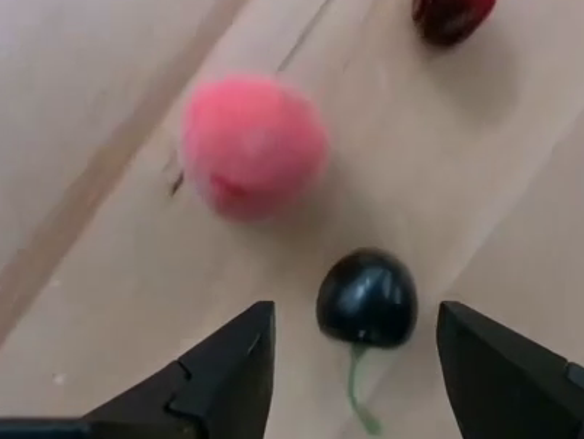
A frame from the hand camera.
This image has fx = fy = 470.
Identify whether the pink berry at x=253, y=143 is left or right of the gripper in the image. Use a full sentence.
In this image, the pink berry at x=253, y=143 sits on the gripper's left.
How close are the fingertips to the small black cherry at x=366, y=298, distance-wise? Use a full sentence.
Right now, the small black cherry at x=366, y=298 is 0.7cm from the gripper tips.
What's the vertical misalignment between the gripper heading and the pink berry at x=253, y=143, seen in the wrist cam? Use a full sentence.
From the hand camera's perspective, the pink berry at x=253, y=143 is offset from the gripper centerline by 4.2cm up.
